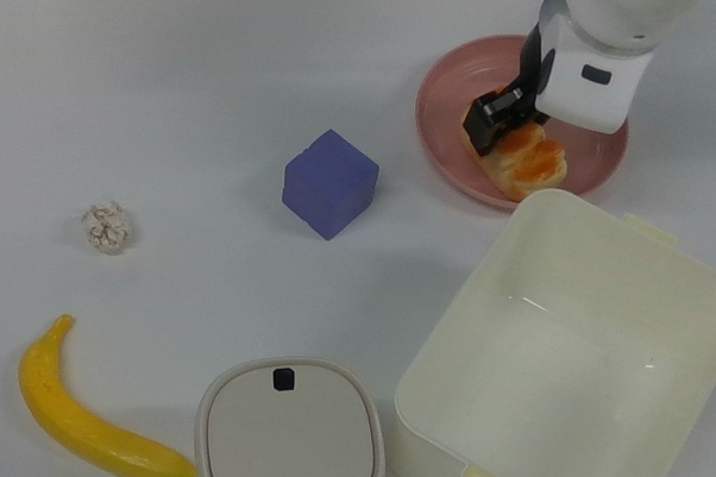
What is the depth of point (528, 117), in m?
0.90
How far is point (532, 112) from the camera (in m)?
0.90
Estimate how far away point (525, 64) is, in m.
0.85
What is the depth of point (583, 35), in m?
0.77
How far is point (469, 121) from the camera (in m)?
0.92
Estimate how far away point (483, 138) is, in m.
0.91
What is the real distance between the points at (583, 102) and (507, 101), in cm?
11.4
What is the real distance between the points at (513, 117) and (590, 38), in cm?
15.8
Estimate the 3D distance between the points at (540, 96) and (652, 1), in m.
0.10
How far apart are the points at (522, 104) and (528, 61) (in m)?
0.04
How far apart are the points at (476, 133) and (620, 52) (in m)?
0.18
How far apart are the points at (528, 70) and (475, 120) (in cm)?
6.8
